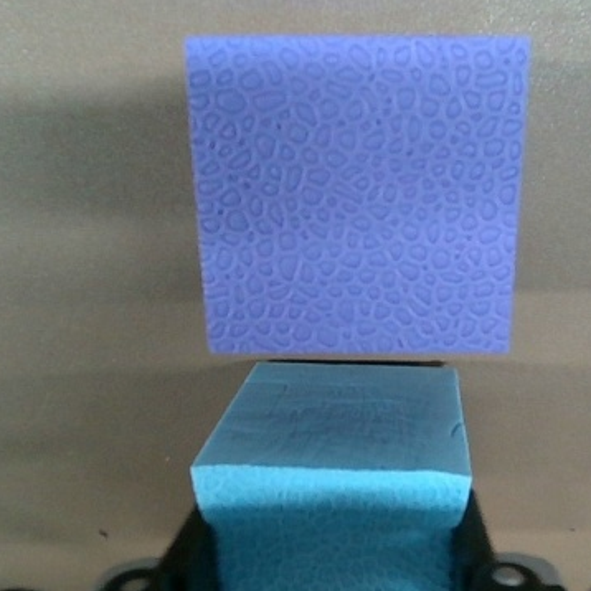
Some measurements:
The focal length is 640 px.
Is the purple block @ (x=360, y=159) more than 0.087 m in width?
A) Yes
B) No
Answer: B) No
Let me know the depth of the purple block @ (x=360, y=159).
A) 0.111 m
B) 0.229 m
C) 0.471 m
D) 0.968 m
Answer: A) 0.111 m
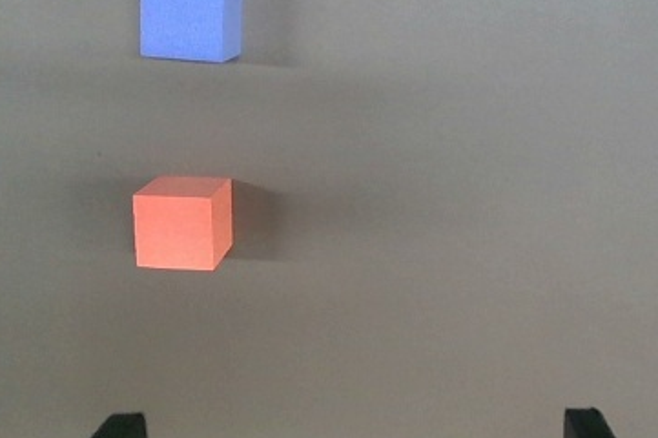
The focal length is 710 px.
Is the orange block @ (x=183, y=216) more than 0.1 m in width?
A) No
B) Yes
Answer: A) No
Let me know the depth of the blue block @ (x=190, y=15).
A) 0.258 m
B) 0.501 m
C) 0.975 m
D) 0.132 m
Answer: B) 0.501 m
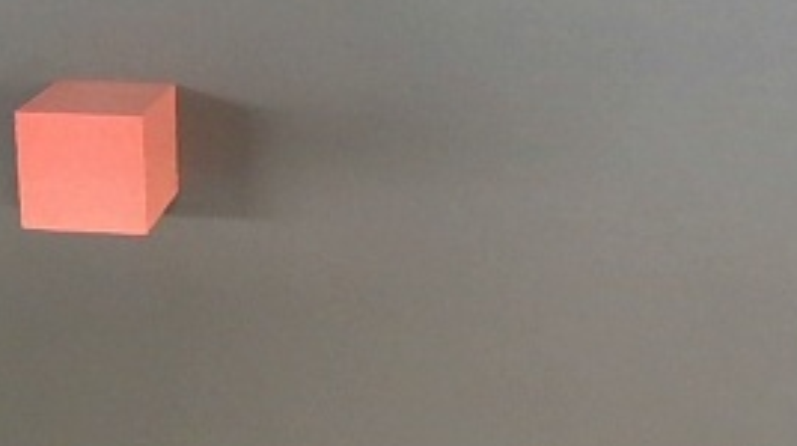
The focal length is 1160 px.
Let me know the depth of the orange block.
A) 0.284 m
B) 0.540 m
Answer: B) 0.540 m
